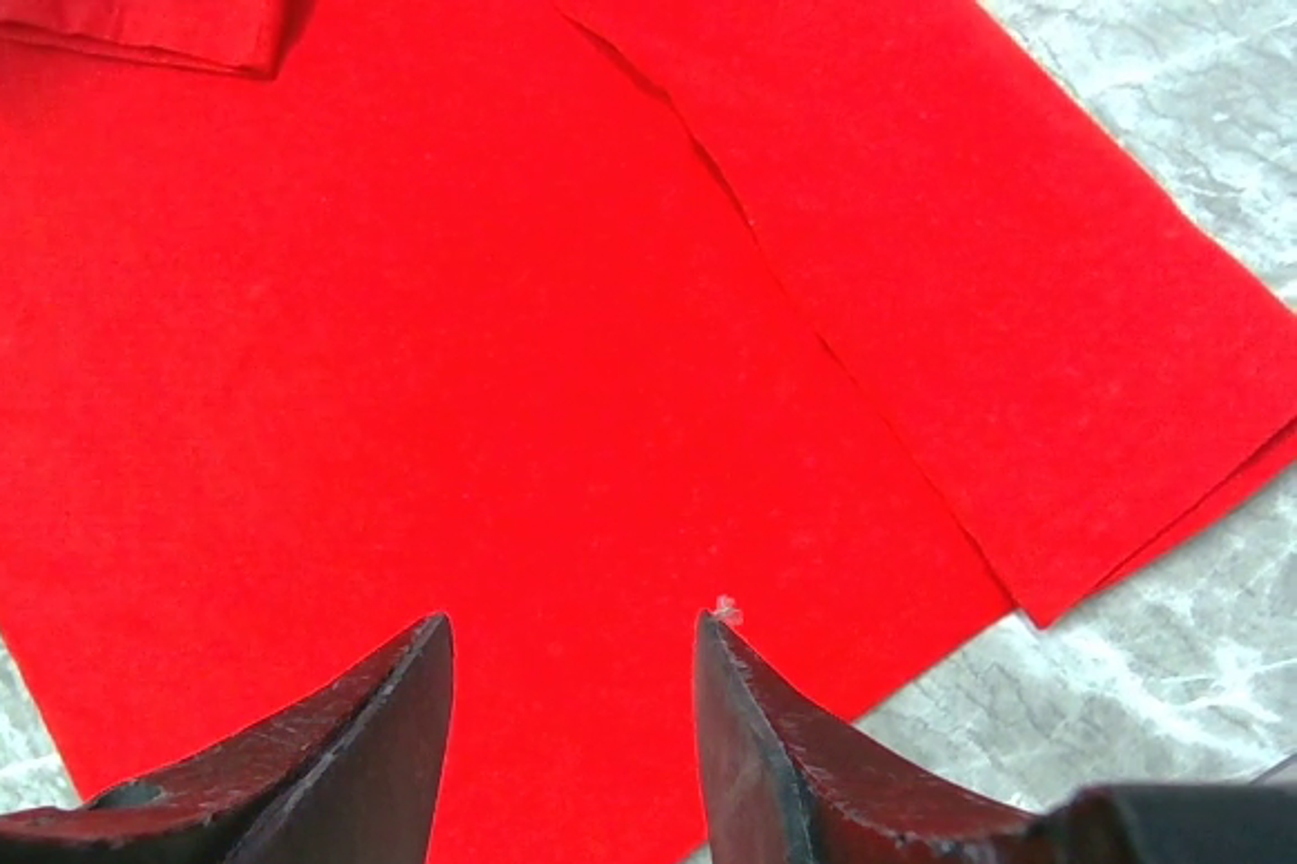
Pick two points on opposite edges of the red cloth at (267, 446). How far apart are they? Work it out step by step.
True size ≈ 28.5 cm
Edge pixels: (2, 633), (693, 148)
Apparent size = √((693 − 2)² + (633 − 148)²) = 844 px
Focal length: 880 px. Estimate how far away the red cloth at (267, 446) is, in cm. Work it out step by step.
Depth = focal length × true size / apparent size = 880 × 28.5 / 844 = 29.7 cm
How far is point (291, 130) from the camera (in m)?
0.30
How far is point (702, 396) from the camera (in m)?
0.27
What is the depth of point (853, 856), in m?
0.05
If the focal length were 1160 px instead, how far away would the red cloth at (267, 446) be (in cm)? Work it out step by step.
Depth = focal length × true size / apparent size = 1160 × 28.5 / 844 = 39.2 cm
